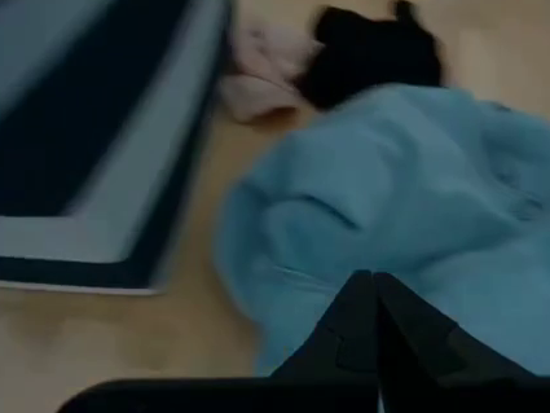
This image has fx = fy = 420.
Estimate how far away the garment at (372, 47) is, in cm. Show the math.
True size ~ 12.1 cm
Opposite edges: (310, 61), (432, 35)
Apparent size = sqrt((432 - 310)**2 + (61 - 35)**2) = 125 px
Depth = focal length * true size / apparent size = 420 * 12.1 / 125 = 40.7 cm
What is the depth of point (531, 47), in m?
0.49
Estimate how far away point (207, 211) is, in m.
0.37
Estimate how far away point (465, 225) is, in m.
0.26
